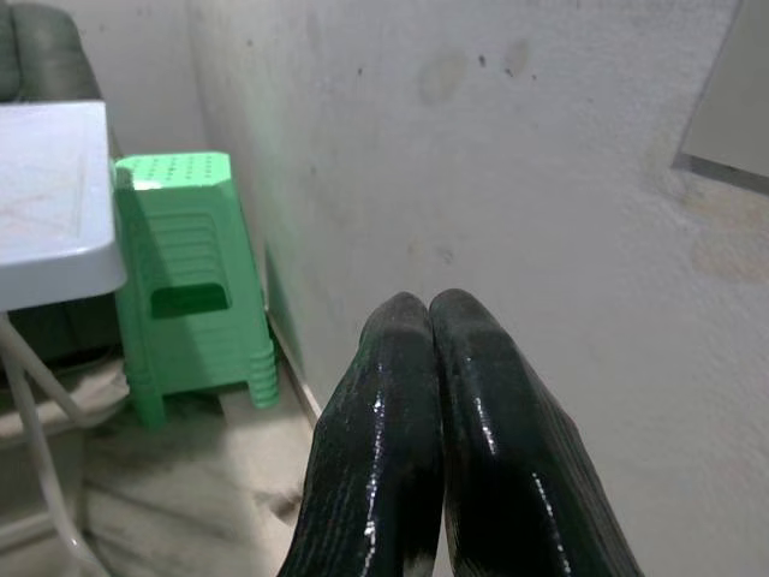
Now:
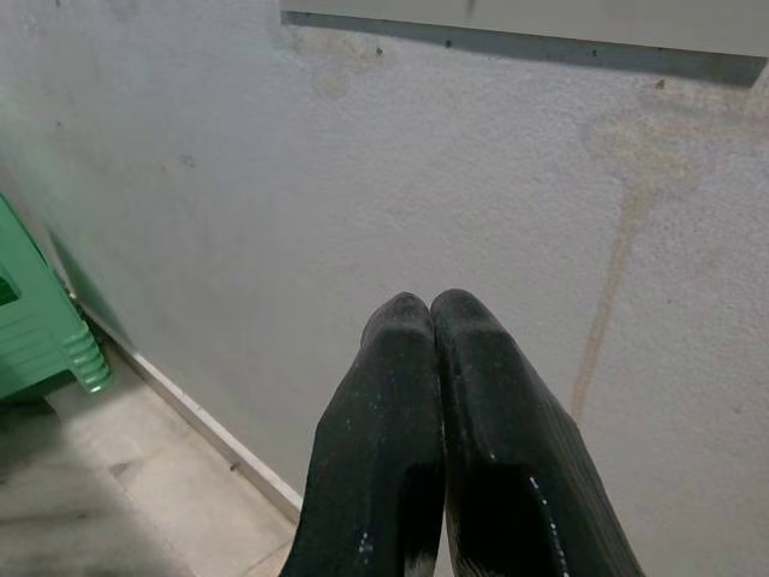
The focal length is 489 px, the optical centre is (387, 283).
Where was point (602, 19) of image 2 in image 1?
out of view
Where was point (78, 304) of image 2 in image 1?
[268, 317]
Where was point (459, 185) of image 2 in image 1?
out of view
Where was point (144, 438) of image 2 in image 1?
[291, 474]
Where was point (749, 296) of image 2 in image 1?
out of view
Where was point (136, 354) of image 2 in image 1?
[305, 385]
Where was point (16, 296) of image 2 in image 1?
[227, 305]
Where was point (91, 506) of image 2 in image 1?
[230, 528]
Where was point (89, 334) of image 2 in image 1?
[272, 354]
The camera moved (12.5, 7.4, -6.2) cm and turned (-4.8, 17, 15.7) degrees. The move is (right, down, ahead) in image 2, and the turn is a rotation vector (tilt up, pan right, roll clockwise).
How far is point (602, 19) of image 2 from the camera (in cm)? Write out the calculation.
Same point in image 1: out of view, so can't triangulate
Estimated depth ~ 21.9 cm
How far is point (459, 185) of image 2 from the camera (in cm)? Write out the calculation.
Same point in image 1: out of view, so can't triangulate
Estimated depth ~ 31.6 cm
